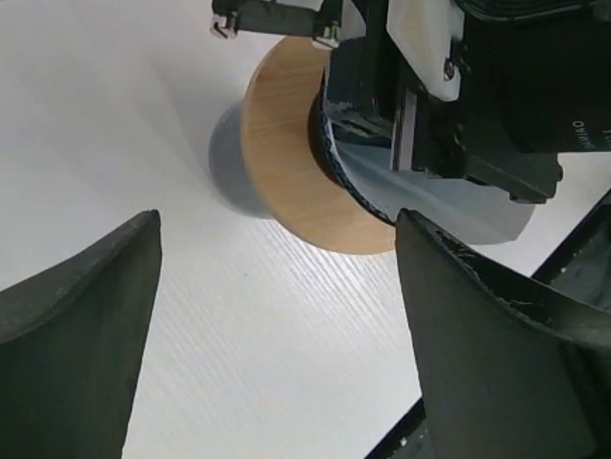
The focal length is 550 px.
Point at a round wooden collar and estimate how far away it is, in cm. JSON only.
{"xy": [304, 200], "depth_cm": 25.6}
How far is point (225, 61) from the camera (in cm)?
39.5
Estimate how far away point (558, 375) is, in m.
0.06
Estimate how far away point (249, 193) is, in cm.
39.3
